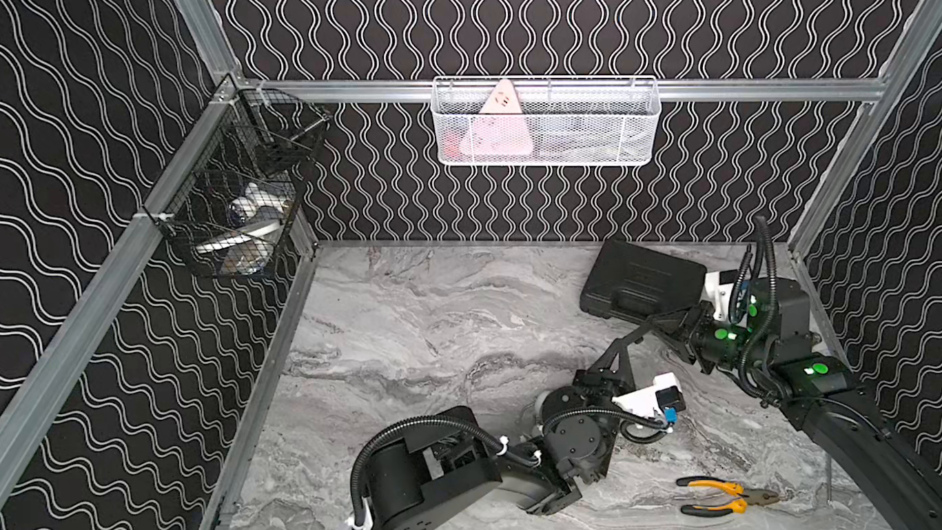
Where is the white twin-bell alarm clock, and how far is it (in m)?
(577, 441), 0.635 m
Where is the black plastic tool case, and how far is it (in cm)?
(626, 282), 109.0 cm
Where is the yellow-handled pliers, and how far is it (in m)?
(743, 495), 0.858 m
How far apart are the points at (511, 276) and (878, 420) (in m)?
0.779
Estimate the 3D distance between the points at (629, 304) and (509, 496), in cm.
56.7
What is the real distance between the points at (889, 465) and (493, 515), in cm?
57.4
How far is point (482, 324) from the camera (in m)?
1.089
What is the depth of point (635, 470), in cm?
89.4
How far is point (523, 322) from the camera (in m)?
1.091
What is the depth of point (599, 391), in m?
0.720
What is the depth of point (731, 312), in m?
0.654
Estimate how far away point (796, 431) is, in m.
0.575
